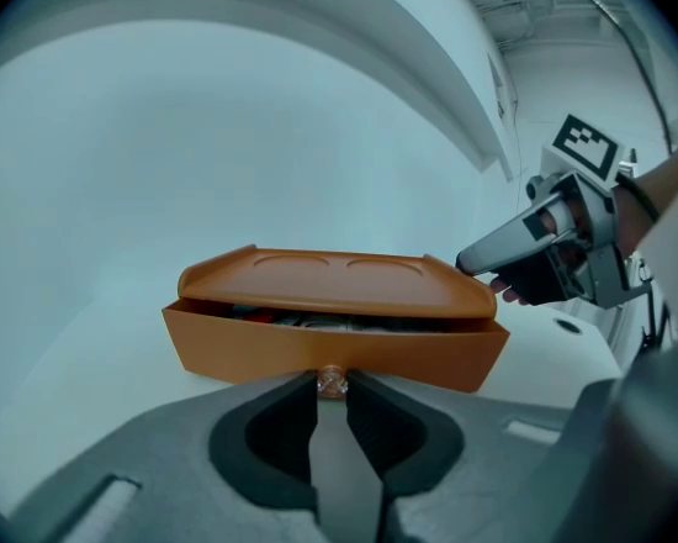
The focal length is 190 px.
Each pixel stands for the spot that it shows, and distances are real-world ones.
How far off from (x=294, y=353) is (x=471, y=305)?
13.2cm

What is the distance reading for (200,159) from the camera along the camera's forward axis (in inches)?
9.91

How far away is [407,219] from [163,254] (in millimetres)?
673

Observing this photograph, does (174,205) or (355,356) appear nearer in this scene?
(355,356)

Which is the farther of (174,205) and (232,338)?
(174,205)

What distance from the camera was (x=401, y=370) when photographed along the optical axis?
0.366 feet

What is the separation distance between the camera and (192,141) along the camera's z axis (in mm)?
233

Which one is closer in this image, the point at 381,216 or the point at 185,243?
the point at 185,243

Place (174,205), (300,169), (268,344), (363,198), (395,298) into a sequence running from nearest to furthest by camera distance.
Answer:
1. (268,344)
2. (395,298)
3. (174,205)
4. (300,169)
5. (363,198)

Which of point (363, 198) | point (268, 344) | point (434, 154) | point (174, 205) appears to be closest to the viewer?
point (268, 344)

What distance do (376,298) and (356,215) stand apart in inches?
15.72

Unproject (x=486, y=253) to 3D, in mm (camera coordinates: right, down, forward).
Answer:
(120, -16, 130)

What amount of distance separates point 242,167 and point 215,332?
31.8cm

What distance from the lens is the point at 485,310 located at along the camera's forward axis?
0.388 feet

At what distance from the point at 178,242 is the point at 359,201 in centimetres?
42.0

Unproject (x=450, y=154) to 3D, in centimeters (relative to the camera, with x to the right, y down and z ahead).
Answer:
(49.7, -52.6, 69.8)

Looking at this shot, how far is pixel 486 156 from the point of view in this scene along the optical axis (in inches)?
36.17

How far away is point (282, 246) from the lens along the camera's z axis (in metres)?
0.393

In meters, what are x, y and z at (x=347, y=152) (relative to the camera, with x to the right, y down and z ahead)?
(0.021, -0.291, 0.416)

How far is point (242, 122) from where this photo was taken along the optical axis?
0.271m

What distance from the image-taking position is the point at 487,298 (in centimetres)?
12.4

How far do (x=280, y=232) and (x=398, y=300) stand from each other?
322 mm

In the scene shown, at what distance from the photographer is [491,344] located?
10.9 centimetres
